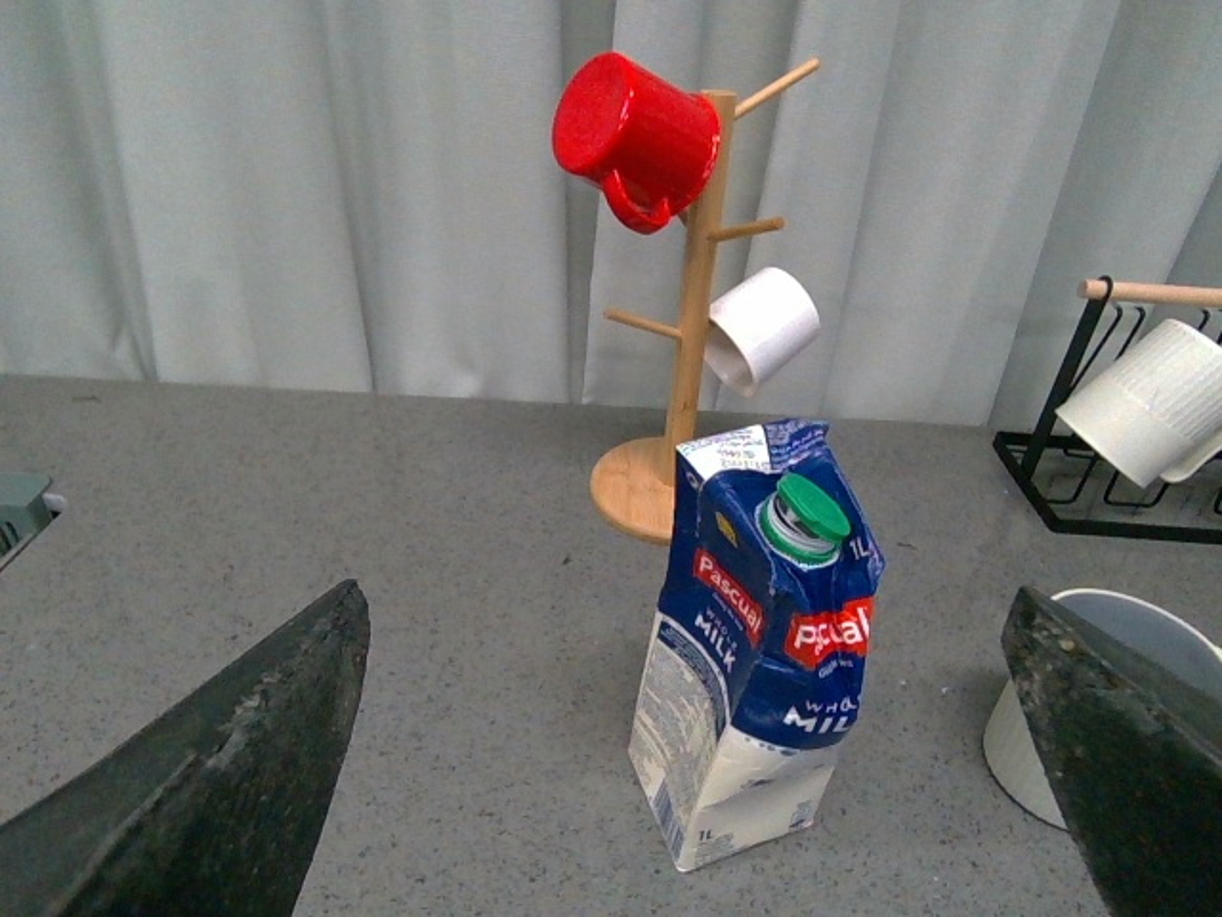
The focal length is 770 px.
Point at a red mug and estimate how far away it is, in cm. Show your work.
Location: (642, 138)
Edges: (558, 107), (704, 182)
Size in pixels = √((704 - 558)² + (182 - 107)²) = 164 px
True size ≈ 9.0 cm
Distance from the camera = focal length × true size / size in pixels = 770 × 9.0 / 164 = 42.3 cm
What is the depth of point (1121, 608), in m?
0.378
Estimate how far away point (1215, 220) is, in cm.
60.1
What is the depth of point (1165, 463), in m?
0.529
